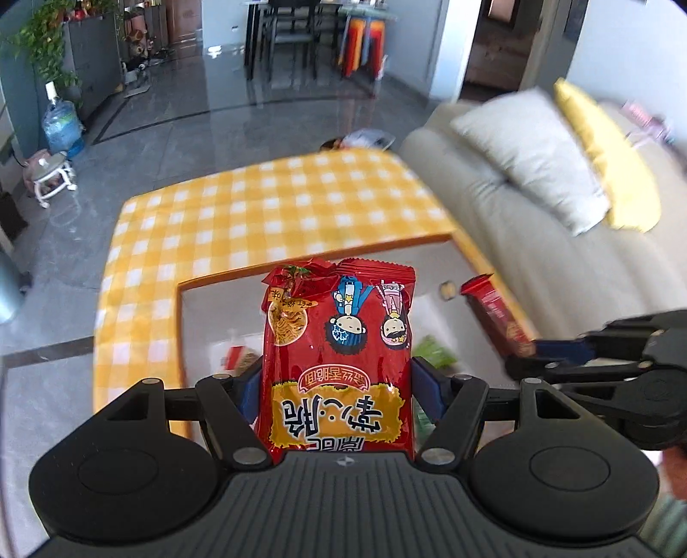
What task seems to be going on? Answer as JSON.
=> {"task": "moving packaged items into or out of a bin"}
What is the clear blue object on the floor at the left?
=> A large water bottle
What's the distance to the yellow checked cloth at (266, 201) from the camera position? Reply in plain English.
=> The camera is separated from the yellow checked cloth at (266, 201) by 0.523 meters.
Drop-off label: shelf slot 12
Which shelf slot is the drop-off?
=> The drop-off is shelf slot 12.
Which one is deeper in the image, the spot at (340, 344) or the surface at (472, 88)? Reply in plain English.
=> For the surface at (472, 88) versus the spot at (340, 344), the deeper object is the surface at (472, 88).
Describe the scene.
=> A black gripper holds a red snack packet with cartoon figures over a shallow bin on a table with a yellow and white checked cover. Another gripper at the right holds a smaller red packet. Behind them are a light sofa with cushions, a shiny grey tiled floor, and a dining table with chairs.
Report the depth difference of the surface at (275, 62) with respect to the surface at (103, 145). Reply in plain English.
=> Taking the surface at (103, 145) as the reference, the surface at (275, 62) is farther away by 1.132 meters.
